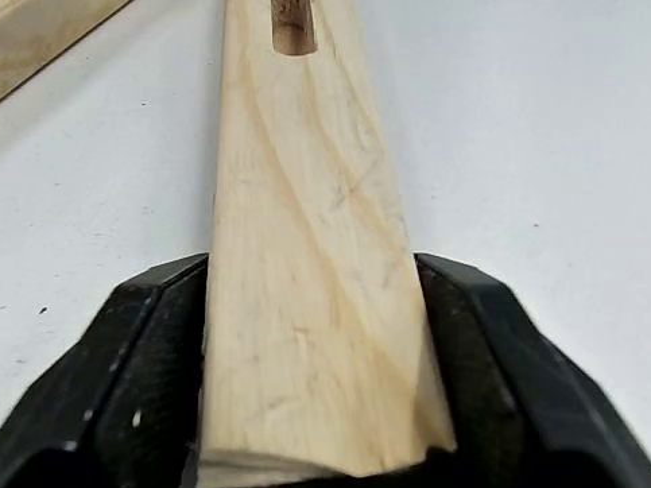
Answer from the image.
Prompt: i need the depth for the slotted leg located at (297, 201)
Give it in millimetres. Number only.
Response: 88

Prompt: What's the as-the-crow-flies distance from the spot at pixel (360, 423) to the slotted leg located at (297, 201) in millimetres? Number only.
Response: 45

Prompt: Need depth of the spot at pixel (421, 155) from the camera. Give it in millimetres. Number only.
Response: 123

Prompt: Of the spot at pixel (8, 316) and the spot at pixel (38, 119), which sits deeper in the scene?
Response: spot at pixel (38, 119)

Prompt: Find the depth of the spot at pixel (647, 255). Give it in millimetres. Number only.
Response: 108

Prompt: What's the distance from my viewpoint to the spot at pixel (33, 86) in millimetres? Number only.
Response: 130

Prompt: Let me know whether the spot at pixel (248, 46) is farther from the camera than 200 mm. Yes or no?
Response: no

